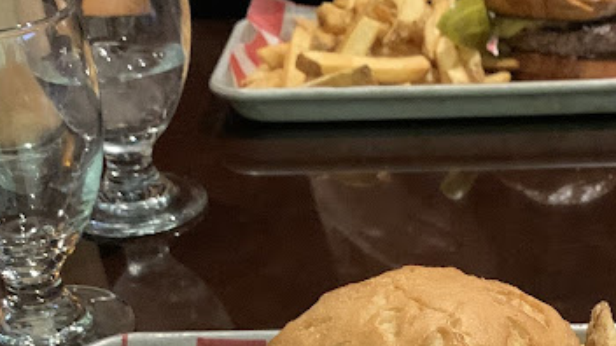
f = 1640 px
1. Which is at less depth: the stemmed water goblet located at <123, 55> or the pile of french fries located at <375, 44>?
stemmed water goblet
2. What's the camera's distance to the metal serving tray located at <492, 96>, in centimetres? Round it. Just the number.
91
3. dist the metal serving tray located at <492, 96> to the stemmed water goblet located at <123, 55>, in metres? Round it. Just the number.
0.22
